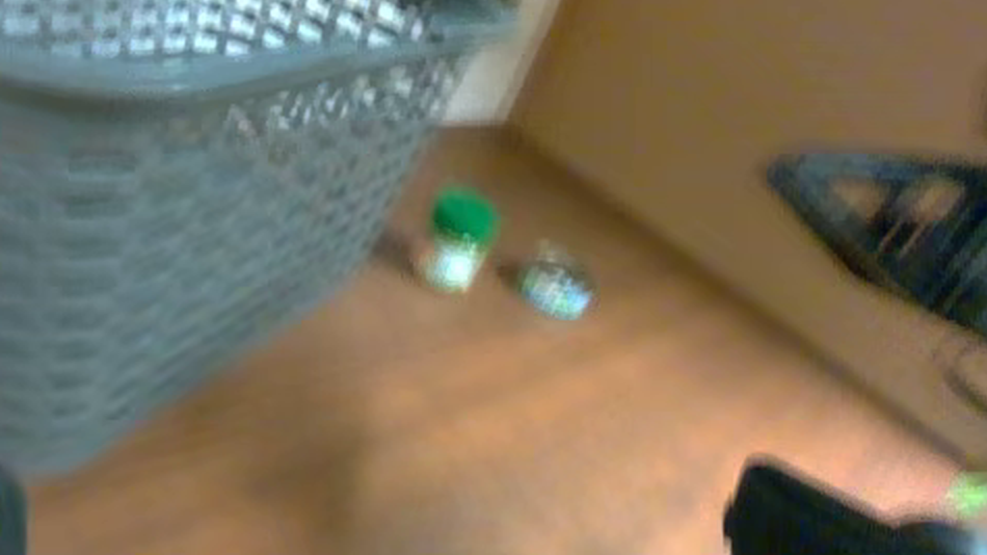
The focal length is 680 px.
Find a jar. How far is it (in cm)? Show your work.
Position in the image: (464, 231)
Edges: (442, 290), (474, 194)
Apparent size = √((474 − 442)² + (290 − 194)²) = 101 px
True size ≈ 10.3 cm
Depth = focal length × true size / apparent size = 680 × 10.3 / 101 = 69.3 cm
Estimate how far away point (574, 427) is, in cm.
58.9
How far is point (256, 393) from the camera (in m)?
0.494
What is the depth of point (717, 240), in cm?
95.5
